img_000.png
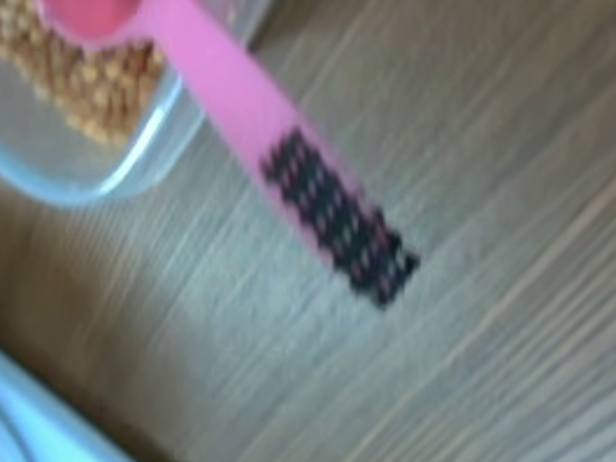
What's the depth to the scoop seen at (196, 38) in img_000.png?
171 millimetres
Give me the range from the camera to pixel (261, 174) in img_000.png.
169 millimetres
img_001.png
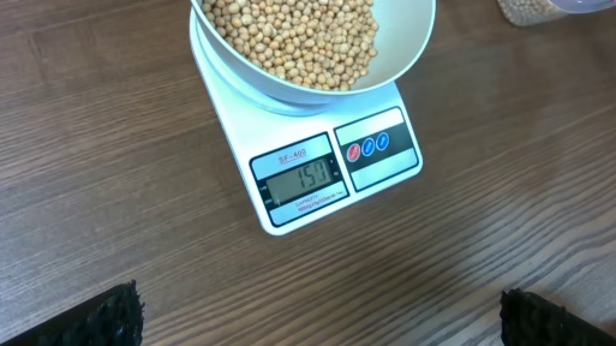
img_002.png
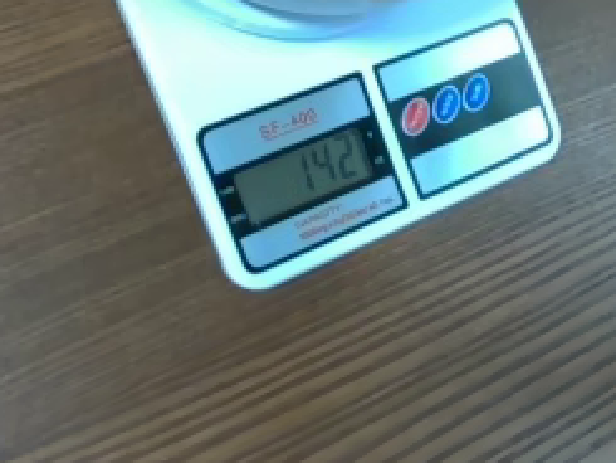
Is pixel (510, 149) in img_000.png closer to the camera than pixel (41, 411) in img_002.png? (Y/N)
Y
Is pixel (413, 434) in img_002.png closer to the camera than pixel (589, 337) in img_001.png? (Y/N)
N
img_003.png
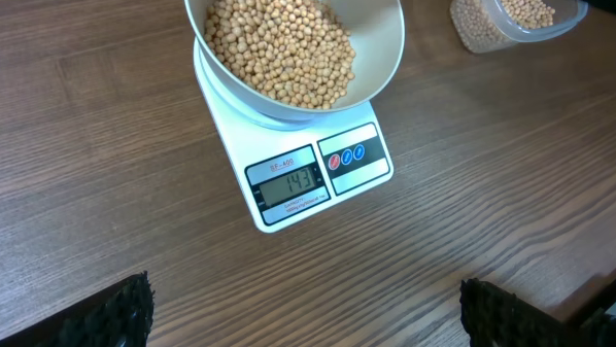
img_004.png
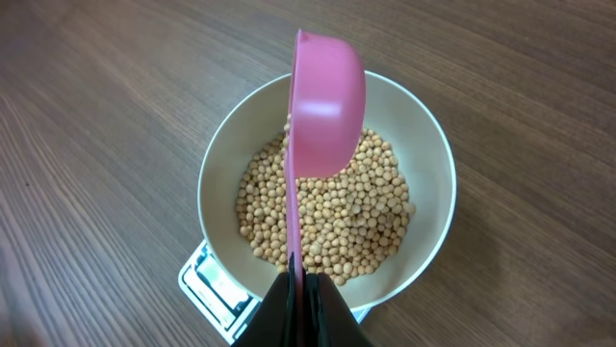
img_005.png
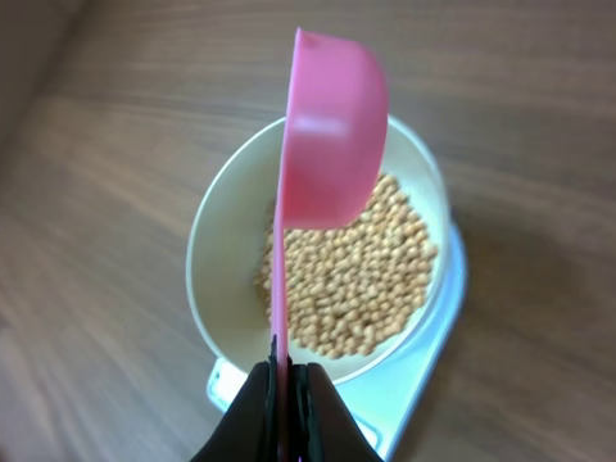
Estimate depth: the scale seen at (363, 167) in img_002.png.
309 millimetres
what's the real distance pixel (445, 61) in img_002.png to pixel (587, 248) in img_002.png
105 millimetres
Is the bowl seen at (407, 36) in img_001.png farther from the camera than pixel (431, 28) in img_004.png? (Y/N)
N
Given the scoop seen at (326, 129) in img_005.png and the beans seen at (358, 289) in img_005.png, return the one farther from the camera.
The beans
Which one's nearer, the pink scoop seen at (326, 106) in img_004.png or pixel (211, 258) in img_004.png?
The pink scoop seen at (326, 106) in img_004.png
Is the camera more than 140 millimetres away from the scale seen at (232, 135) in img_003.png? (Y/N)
Y
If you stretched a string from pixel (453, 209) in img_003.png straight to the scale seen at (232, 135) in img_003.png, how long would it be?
257 millimetres
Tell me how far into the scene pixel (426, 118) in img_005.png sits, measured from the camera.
339 millimetres
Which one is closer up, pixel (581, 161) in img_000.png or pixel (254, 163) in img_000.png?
Pixel (254, 163) in img_000.png
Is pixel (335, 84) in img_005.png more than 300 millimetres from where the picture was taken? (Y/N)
N
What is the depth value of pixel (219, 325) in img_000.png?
315 millimetres
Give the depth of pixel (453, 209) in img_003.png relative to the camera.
375 millimetres
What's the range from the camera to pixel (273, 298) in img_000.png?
296 millimetres
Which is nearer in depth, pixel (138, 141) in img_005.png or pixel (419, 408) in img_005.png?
Pixel (419, 408) in img_005.png
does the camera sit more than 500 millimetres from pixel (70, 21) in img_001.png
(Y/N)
N
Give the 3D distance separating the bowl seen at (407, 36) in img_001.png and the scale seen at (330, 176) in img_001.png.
119 millimetres
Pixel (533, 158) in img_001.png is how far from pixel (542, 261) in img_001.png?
105 millimetres
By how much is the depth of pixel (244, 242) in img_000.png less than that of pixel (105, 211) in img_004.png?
60 millimetres
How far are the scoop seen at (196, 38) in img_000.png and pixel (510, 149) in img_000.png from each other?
108 millimetres
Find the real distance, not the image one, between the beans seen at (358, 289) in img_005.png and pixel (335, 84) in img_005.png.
164 millimetres
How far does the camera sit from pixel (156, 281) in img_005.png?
434 millimetres
